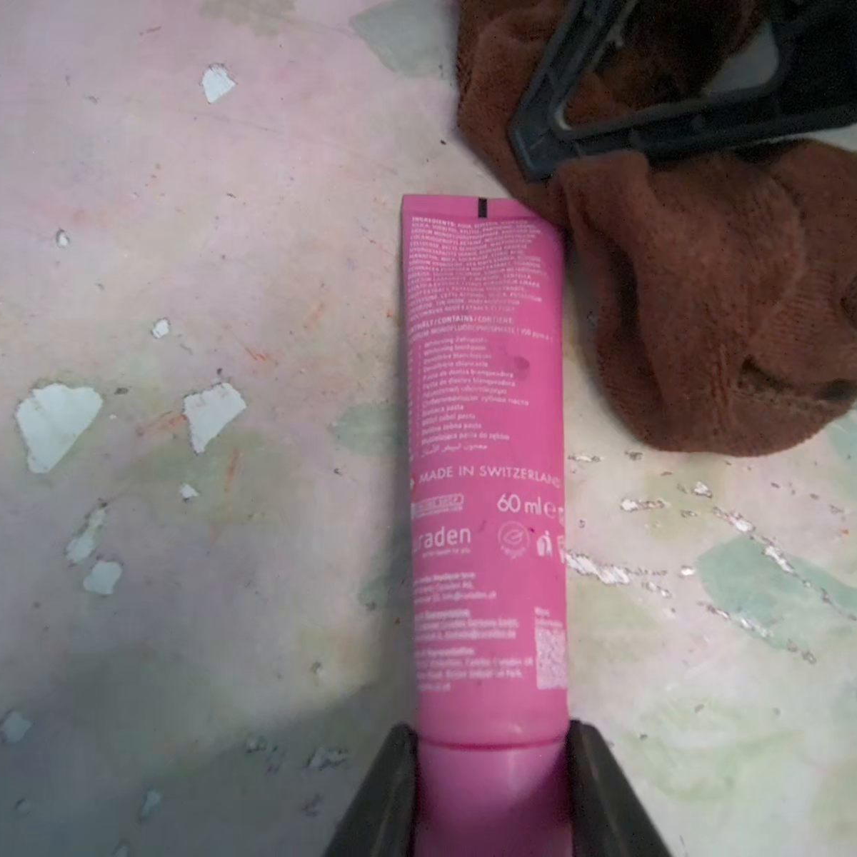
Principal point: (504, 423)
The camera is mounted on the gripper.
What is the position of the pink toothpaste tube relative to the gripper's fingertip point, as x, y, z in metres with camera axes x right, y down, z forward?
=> -0.003, -0.098, 0.024
